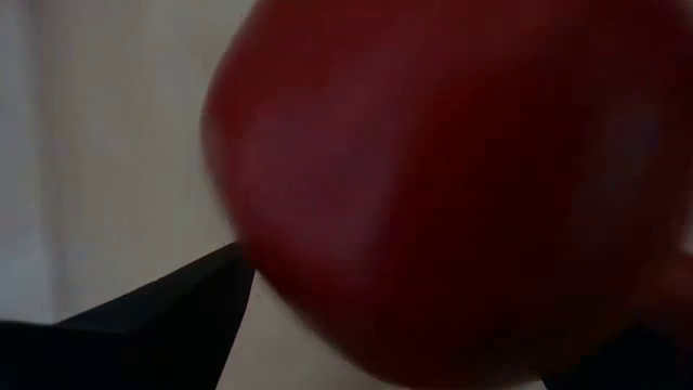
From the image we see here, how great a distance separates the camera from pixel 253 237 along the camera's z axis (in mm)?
99

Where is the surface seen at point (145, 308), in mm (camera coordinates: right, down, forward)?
(-37, 20, 63)

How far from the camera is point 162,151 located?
0.12 meters

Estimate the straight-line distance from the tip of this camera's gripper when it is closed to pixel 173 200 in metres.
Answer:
0.08

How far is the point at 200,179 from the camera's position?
0.401 feet

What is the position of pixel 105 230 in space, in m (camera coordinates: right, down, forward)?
(-0.090, 0.012, 0.129)

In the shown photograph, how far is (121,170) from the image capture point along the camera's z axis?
0.12 metres

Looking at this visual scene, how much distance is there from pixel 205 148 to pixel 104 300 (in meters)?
0.08

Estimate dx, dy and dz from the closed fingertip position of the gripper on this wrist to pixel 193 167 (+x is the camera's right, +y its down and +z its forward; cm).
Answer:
(-6.4, -3.0, 1.2)

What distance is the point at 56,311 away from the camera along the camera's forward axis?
138 millimetres

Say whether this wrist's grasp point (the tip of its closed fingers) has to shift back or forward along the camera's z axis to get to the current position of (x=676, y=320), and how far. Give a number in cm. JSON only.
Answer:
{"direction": "back", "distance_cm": 4.8}

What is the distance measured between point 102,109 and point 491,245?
129 mm

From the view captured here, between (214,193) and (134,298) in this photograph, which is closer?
(134,298)

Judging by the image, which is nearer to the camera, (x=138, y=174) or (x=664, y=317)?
(x=664, y=317)

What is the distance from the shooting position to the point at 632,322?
0.06 metres

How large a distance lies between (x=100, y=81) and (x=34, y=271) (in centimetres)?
8.0

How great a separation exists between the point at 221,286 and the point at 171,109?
0.222 ft

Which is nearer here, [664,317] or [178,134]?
[664,317]

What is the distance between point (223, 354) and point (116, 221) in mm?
75

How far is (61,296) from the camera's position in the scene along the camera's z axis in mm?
137

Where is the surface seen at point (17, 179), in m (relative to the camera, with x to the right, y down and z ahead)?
(-0.120, -0.007, 0.126)

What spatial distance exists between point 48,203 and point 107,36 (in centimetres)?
6.5

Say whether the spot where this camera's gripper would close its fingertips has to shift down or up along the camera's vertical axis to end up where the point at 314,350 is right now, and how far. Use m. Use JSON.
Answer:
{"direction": "down", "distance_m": 0.040}

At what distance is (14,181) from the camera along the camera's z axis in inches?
4.98

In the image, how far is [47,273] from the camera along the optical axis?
135 mm
